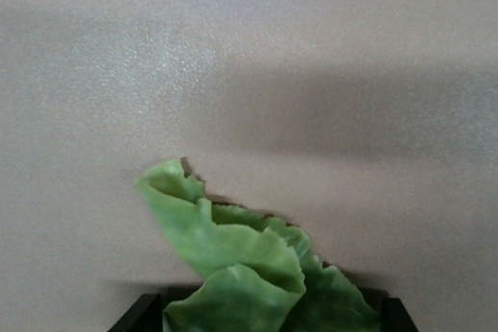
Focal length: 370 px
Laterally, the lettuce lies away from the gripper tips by 0.003 m right.
